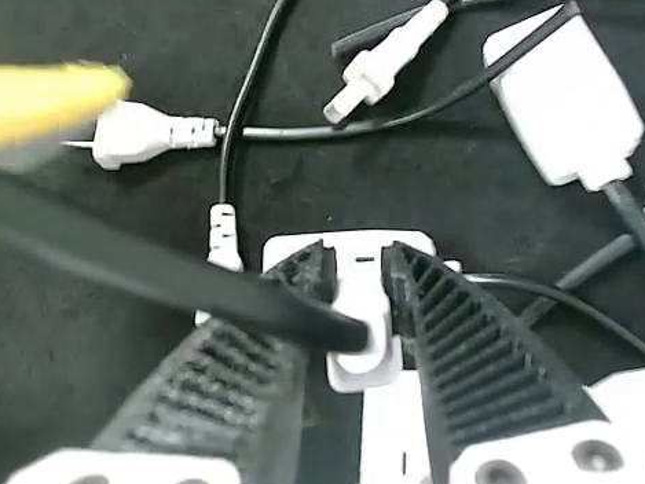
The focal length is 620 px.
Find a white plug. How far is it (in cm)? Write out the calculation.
Pixel: (370, 74)
Opposite edges: (326, 119), (442, 3)
Size in pixels = sqrt((442 - 326)**2 + (119 - 3)**2) = 164 px
Actual size ~ 5.4 cm
Depth = focal length * actual size / size in pixels = 620 * 5.4 / 164 = 20.4 cm
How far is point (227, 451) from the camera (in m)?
0.08
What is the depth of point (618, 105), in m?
0.18
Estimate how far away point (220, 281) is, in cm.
8.6
